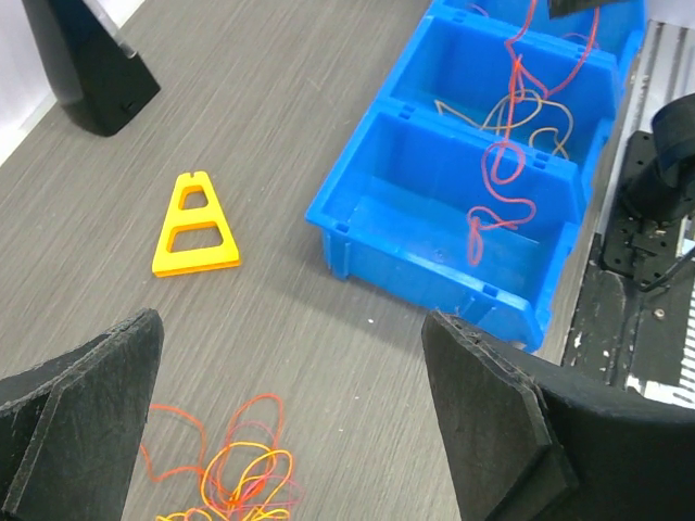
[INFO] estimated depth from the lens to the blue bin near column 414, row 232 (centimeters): 54.5
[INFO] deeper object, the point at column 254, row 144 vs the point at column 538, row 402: point at column 254, row 144
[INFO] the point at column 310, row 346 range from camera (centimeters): 48.7
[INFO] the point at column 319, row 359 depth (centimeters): 48.1
